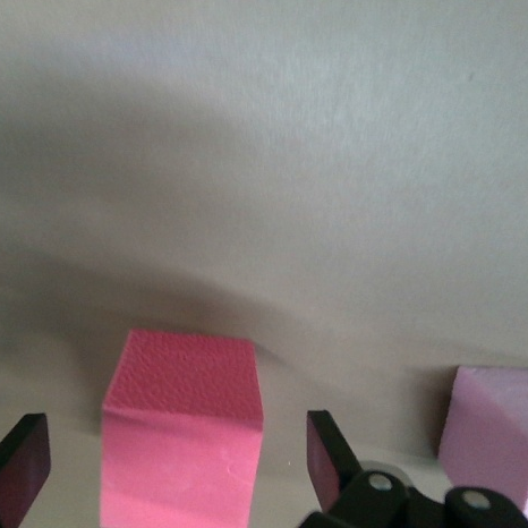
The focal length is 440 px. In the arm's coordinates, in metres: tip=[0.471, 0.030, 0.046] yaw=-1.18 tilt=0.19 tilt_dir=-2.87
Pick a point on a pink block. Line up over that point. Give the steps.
Pink block: at (184, 409)
Where the gripper would land: (179, 417)
Gap right in the picture ~ 0.003 m
Gap up in the picture ~ 0.007 m
Picture right, in the arm's axes = (cos(yaw), sin(yaw)) = (cos(-1.18), sin(-1.18)) = (0.381, -0.925)
Picture up, in the arm's axes = (-sin(yaw), cos(yaw)) = (0.925, 0.381)
Move = gap right * picture right + gap up * picture up = 0.003 * (0.381, -0.925) + 0.007 * (0.925, 0.381) = (0.008, 0.000) m
Goal = tip + move = (0.471, 0.030) + (0.008, 0.000) = (0.479, 0.030) m
Length of the move = sqrt(0.008**2 + 0.000**2) = 0.008 m
Already lined up (within 0.02 m)? 0.008 < 0.02, so yes
